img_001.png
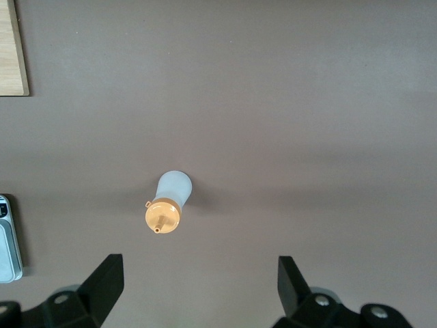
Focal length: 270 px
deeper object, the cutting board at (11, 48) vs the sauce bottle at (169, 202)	the cutting board
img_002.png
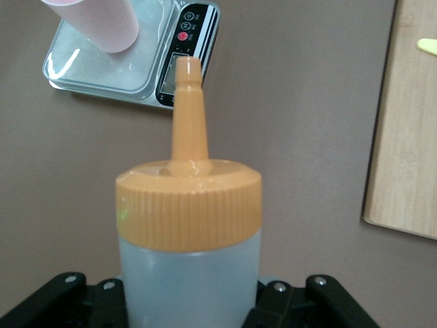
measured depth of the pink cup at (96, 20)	25.0 cm
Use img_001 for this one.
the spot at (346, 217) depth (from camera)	57.5 cm
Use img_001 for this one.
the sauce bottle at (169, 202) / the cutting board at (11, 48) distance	41.8 cm
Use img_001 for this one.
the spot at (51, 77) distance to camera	51.0 cm
